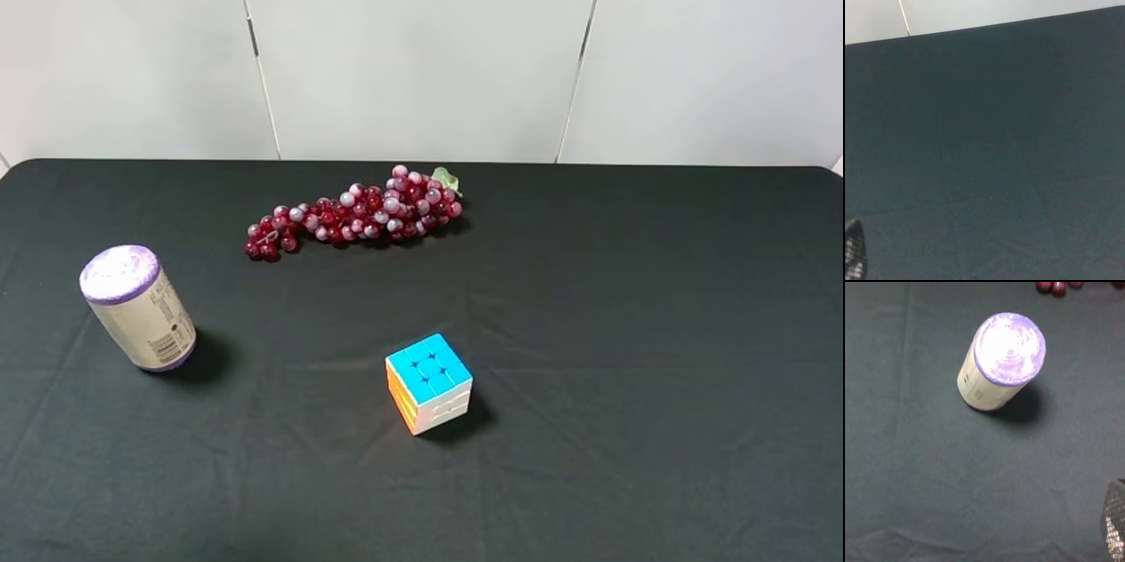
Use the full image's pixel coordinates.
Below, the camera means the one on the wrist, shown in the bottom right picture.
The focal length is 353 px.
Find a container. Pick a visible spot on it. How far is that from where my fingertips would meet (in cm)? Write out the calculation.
Where the fingertips would meet: pixel (951, 510), depth ≈ 12.4 cm
Container: pixel (1000, 363), depth ≈ 29.9 cm
Forward = object depth − fingertip depth = 29.9 − 12.4 = 17.5 cm
Right of the fingertips ≈ 4.6 cm
Down from the fingertips ≈ -8.1 cm
Distance = √(forward² + right² + down²) = √(17.5² + 4.6² + (-8.1)²) = 19.8 cm
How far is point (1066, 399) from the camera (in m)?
0.421
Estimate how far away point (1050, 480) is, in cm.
40.4
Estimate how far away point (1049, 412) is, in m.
0.416
